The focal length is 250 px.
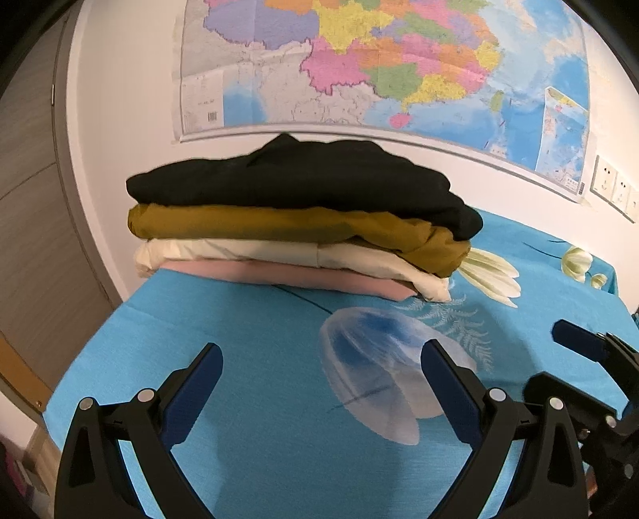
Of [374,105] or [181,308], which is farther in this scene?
[374,105]

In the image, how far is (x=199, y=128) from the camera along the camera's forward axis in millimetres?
447

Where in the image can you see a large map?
(380,60)

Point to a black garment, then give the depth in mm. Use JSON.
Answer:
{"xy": [296, 180], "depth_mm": 211}

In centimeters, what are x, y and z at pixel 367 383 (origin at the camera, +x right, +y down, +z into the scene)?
(3.8, 8.5, 18.2)

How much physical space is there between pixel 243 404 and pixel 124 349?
0.143 meters

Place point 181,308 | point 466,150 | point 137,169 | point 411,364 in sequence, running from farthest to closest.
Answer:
point 137,169 → point 466,150 → point 181,308 → point 411,364

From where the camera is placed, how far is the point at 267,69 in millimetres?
341

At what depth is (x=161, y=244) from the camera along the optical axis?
282 millimetres

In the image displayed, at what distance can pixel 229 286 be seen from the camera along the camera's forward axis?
0.266 metres

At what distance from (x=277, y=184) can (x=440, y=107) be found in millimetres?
331

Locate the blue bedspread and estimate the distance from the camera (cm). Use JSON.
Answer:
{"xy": [256, 343], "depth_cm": 20.8}

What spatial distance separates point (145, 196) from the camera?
262 mm

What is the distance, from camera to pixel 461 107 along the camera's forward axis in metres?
0.294

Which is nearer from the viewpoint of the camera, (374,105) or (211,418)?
(211,418)

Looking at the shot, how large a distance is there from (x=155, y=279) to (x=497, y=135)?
0.584m

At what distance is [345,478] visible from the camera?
12.1 cm

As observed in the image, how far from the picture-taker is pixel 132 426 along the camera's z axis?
4.6 cm

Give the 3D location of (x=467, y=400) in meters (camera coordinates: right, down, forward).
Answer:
(0.050, 0.042, 0.065)

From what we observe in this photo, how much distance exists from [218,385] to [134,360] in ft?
0.311
